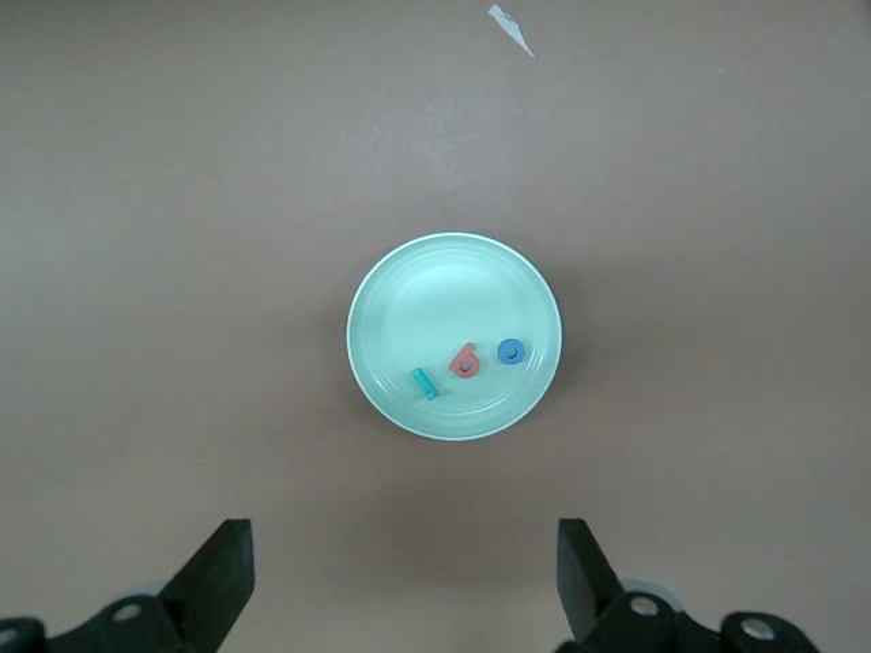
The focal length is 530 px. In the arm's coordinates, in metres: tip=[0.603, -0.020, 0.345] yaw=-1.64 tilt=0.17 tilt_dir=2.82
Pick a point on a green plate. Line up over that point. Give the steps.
Green plate: pixel (449, 291)
Spot straight below the gripper: (444, 304)
Offset right in the image ≈ 0.006 m
Offset up in the image ≈ 0.012 m
Image right, in the arm's axes = (cos(yaw), sin(yaw)) = (cos(-1.64), sin(-1.64)) = (-0.069, -0.998)
Image up, in the arm's axes = (-sin(yaw), cos(yaw)) = (0.998, -0.069)
Move = offset right * image right + offset up * image up = 0.006 * (-0.069, -0.998) + 0.012 * (0.998, -0.069) = (0.012, -0.007) m
Goal = tip + move = (0.603, -0.020) + (0.012, -0.007) = (0.615, -0.027) m
Distance to move = sqrt(0.012^2 + (-0.007)^2) = 0.014 m
Lined up before the move (within 0.02 m)? 0.014 < 0.02, so yes
